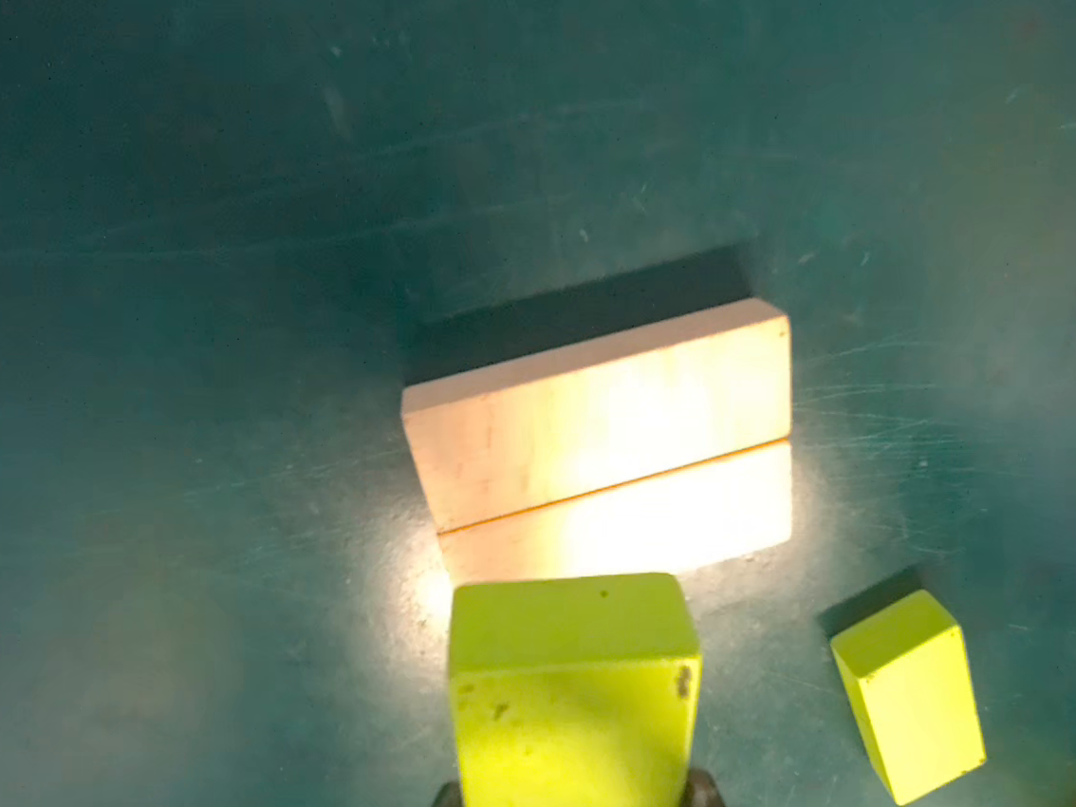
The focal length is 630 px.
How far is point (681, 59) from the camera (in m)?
0.114
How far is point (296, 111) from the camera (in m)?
0.106
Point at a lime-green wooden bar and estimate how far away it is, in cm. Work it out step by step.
Pixel: (571, 700)
Edges: (460, 771), (690, 756)
Size in the image = sqrt((690 - 460)^2 + (771 - 756)^2) = 230 px
Real size: about 3.0 cm
Distance = focal length * real size / size in the image = 630 * 3.0 / 230 = 8.2 cm
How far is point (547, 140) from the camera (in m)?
0.115
